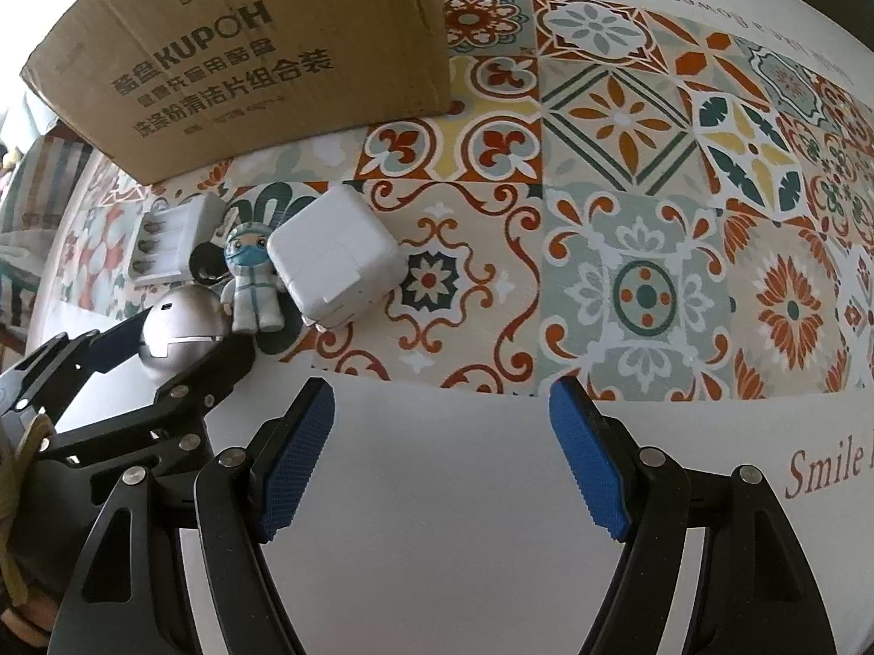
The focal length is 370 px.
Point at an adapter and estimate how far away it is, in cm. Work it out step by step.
Position in the image: (336, 257)
Opposite edges: (289, 294), (384, 225)
Apparent span = √((384 - 289)² + (294 - 225)²) = 117 px
Actual span ≈ 4.4 cm
Distance from the camera = focal length · actual span / apparent span = 370 · 4.4 / 117 = 13.9 cm
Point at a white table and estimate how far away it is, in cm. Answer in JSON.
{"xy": [436, 564], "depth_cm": 11.6}
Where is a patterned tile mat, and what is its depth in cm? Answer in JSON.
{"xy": [646, 233], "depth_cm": 14.7}
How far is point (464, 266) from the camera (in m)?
0.154
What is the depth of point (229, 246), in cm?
14.7
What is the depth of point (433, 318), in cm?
14.9
